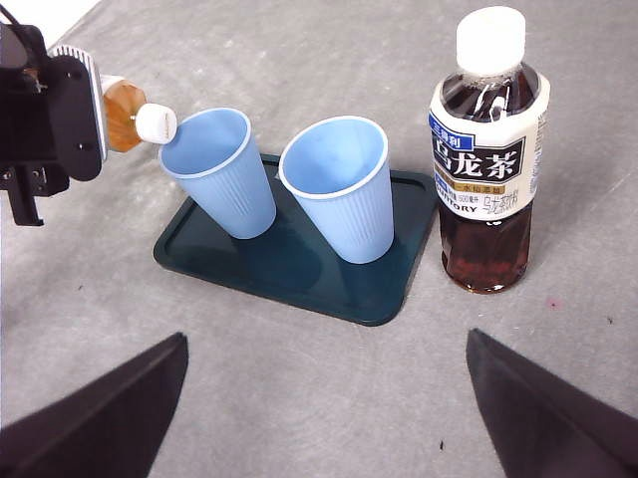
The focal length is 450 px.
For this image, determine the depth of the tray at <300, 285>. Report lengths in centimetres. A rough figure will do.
40 centimetres

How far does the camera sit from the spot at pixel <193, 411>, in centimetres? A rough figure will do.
36 centimetres

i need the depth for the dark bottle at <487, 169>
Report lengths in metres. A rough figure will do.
0.24 metres

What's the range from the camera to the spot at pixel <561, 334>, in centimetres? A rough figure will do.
32 centimetres

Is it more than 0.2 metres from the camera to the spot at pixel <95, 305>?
yes

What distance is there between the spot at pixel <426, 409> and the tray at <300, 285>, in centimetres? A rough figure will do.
15 centimetres

